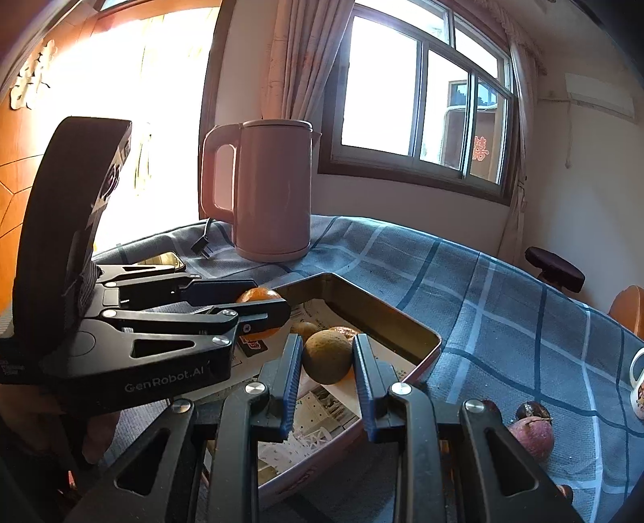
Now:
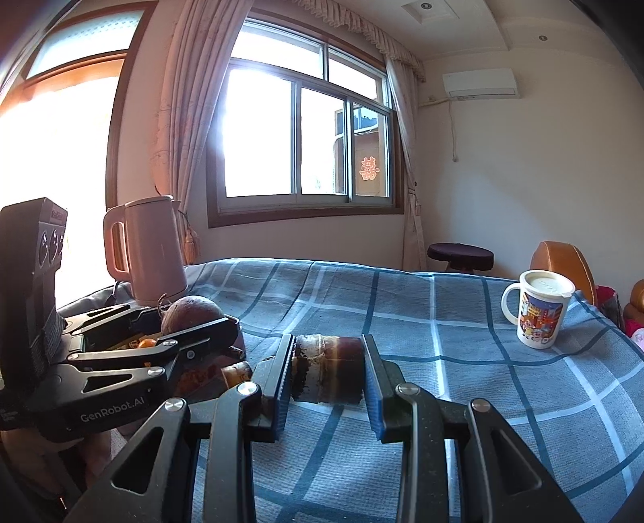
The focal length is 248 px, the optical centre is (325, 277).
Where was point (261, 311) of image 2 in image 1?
[425, 306]
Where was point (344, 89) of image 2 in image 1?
[471, 61]
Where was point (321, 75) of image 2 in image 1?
[447, 41]
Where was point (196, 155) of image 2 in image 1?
[315, 93]
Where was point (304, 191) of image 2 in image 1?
[421, 157]
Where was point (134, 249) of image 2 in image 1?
[247, 181]
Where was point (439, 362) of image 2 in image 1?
[594, 419]
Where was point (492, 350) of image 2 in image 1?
[618, 411]
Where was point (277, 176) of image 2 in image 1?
[396, 134]
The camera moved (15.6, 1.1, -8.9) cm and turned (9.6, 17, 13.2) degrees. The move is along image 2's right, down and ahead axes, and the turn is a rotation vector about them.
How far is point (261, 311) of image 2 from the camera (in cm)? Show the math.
Same point in image 1: (425, 306)
Lens distortion: too large to triangulate
Estimated depth ≈ 41.0 cm
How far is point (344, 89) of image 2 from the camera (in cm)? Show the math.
Same point in image 1: (471, 61)
Lens distortion: too large to triangulate
Estimated depth ≈ 156.1 cm
